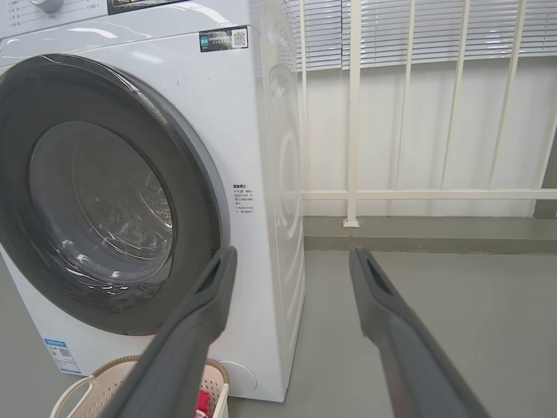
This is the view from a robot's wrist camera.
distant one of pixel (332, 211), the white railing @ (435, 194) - Pixel (332, 211)
